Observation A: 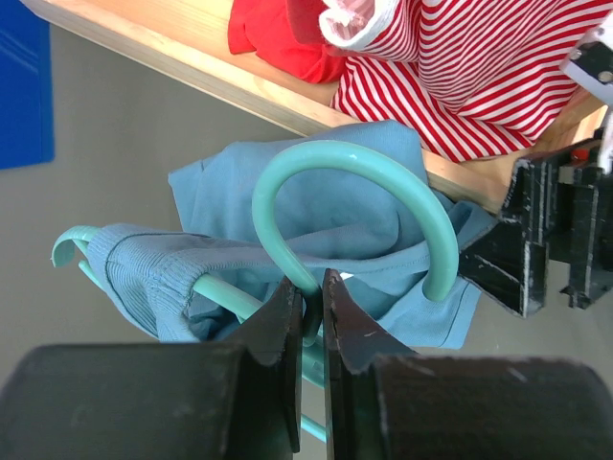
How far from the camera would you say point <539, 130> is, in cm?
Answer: approx. 32.1 centimeters
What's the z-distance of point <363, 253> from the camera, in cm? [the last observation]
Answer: approx. 31.5 centimeters
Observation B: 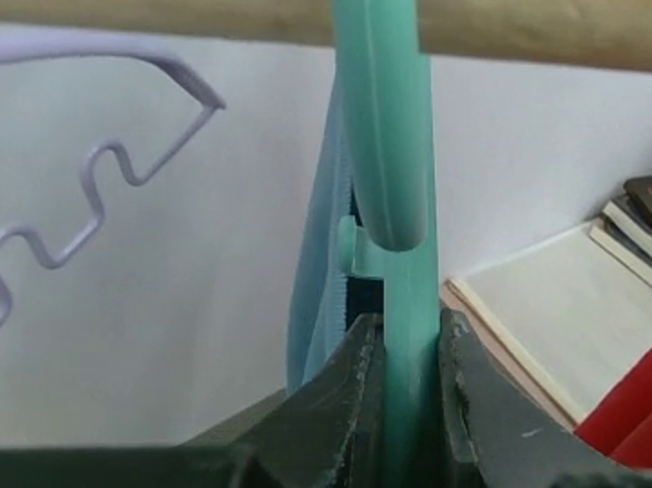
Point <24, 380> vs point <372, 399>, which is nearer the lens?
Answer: point <372, 399>
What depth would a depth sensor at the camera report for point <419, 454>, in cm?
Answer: approx. 11.1 centimeters
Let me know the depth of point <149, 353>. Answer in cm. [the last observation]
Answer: approx. 52.4 centimeters
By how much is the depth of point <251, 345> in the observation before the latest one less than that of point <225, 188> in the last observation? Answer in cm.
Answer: 38.2 centimeters
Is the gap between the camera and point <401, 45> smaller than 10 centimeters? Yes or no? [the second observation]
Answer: yes
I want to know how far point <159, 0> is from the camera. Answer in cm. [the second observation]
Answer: approx. 7.4 centimeters
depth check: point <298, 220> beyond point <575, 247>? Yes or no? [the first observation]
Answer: yes
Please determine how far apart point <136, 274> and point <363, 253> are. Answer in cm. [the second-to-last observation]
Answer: approx. 20.2 centimeters
